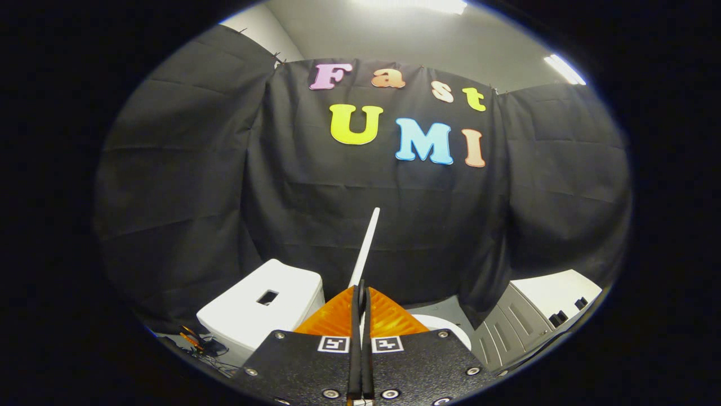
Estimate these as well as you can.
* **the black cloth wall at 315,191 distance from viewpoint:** 1007 millimetres
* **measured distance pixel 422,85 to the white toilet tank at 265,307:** 1636 millimetres
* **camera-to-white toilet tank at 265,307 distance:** 301 millimetres
